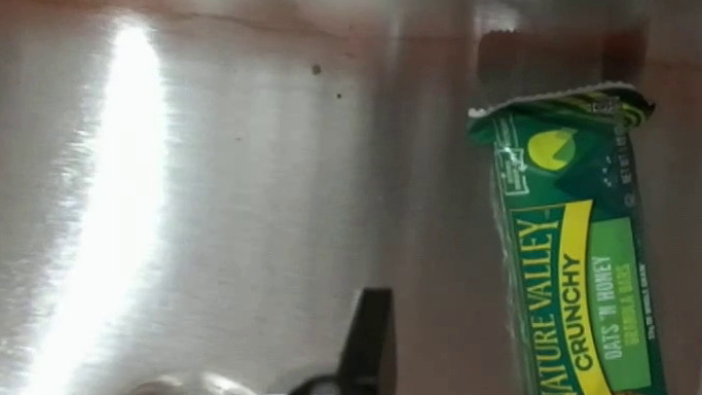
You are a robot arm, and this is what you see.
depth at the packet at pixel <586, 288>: 22.8 cm
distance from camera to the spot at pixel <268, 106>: 25.5 cm
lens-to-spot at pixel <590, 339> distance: 22.9 cm
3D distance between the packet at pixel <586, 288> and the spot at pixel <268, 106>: 11.8 cm
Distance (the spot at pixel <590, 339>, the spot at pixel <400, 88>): 10.1 cm
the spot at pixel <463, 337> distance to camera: 25.0 cm
